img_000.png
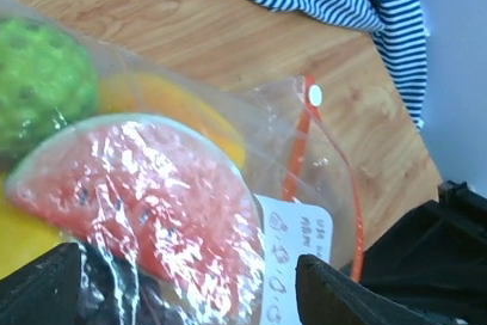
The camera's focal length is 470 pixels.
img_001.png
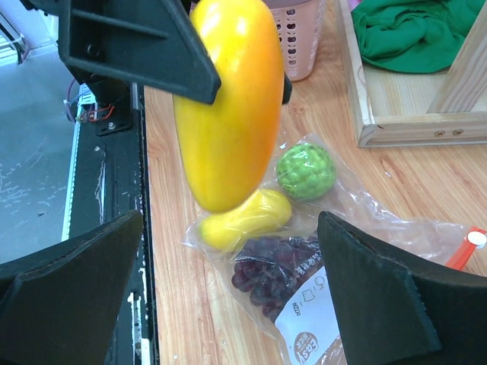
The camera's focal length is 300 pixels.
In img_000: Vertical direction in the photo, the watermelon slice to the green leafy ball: up.
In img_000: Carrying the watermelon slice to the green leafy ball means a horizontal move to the left in the frame.
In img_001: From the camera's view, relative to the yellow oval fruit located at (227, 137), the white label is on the right.
